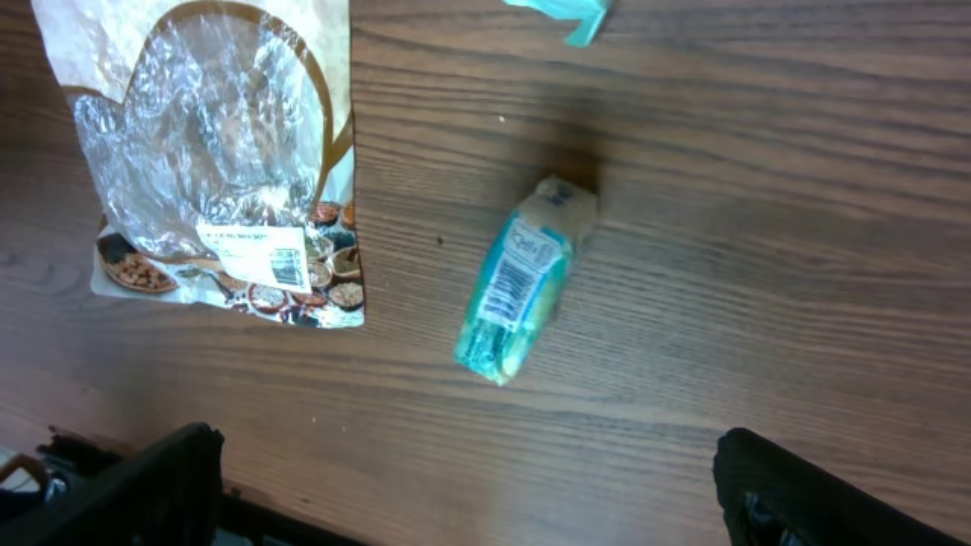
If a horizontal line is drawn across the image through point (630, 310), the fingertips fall below it.
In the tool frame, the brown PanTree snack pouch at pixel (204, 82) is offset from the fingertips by 12.1 cm left, 5.7 cm up and 15.2 cm forward.
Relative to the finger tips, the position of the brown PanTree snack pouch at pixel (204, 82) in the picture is higher.
